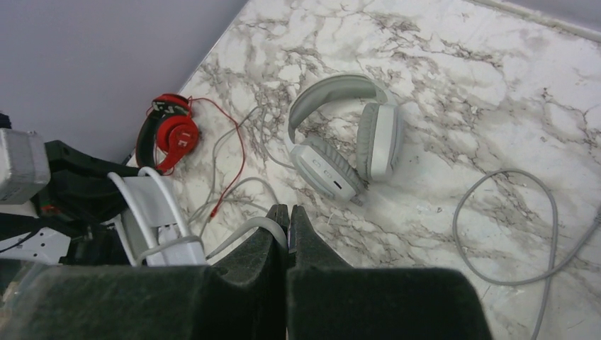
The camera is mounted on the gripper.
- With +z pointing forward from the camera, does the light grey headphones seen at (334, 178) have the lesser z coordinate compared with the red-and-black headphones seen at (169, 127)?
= yes
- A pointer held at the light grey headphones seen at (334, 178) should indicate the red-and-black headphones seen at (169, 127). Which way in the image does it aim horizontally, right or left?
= left
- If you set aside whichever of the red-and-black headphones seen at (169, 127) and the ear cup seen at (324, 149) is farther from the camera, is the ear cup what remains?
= yes
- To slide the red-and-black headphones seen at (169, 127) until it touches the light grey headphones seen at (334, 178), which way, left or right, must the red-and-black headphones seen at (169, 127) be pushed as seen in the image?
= right
